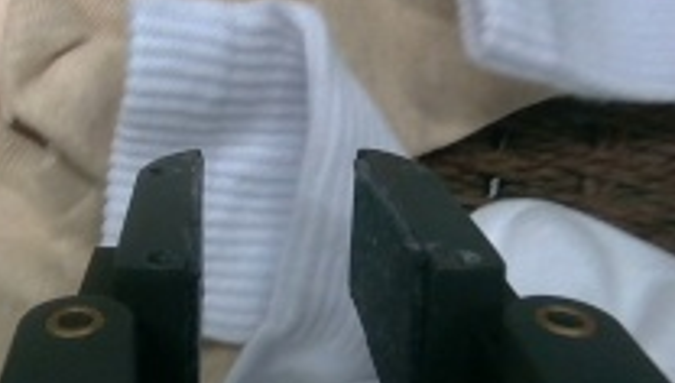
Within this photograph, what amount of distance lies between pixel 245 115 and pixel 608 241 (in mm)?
81

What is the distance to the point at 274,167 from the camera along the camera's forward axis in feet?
0.42

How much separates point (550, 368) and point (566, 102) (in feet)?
0.38

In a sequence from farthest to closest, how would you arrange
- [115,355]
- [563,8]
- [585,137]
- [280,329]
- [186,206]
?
[585,137]
[563,8]
[280,329]
[186,206]
[115,355]

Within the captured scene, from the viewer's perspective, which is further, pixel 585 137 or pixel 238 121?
pixel 585 137

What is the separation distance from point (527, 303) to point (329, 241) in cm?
4.3

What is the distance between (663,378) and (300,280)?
0.06 metres

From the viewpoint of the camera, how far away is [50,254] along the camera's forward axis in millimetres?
145

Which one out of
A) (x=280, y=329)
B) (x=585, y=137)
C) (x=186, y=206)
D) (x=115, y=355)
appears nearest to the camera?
(x=115, y=355)

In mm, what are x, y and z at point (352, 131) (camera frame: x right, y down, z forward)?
(2, -10, 121)

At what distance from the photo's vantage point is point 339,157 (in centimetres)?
11.7

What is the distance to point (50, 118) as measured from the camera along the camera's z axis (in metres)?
0.13

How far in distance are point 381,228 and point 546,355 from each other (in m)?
0.03

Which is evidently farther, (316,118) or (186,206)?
(316,118)

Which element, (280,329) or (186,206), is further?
(280,329)

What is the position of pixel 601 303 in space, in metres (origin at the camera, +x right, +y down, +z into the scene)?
(0.045, 0.020, 0.133)

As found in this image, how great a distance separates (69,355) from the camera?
63mm

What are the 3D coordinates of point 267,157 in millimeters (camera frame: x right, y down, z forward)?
(-13, -6, 128)

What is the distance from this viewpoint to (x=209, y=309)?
12.4 centimetres

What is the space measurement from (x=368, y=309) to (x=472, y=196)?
8.0 cm

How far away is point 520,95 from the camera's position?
160 mm

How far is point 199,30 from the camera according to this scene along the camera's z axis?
12.4 cm

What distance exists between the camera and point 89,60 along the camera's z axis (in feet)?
0.44
